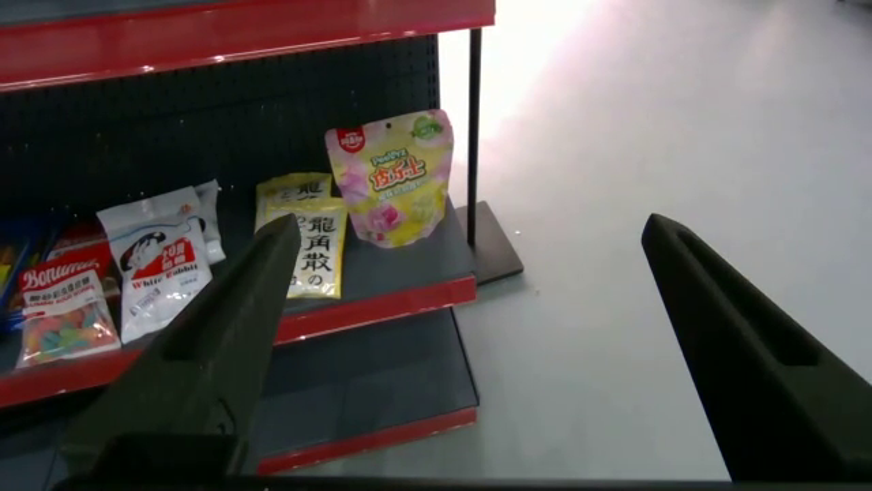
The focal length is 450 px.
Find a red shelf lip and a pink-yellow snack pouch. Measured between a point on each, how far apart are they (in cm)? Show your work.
Red shelf lip: pixel (104, 47), depth ≈ 31.9 cm
Pink-yellow snack pouch: pixel (388, 154), depth ≈ 61.6 cm
Gap across the image ≈ 17.4 cm
Depth gap = 61.6 - 31.9 = 29.7 cm
Total distance = sqrt(gap across the image^2 + depth gap^2) = sqrt(17.4^2 + 29.7^2) = 34.4 cm
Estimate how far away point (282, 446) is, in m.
0.918
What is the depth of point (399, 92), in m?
0.773
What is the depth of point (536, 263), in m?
1.296
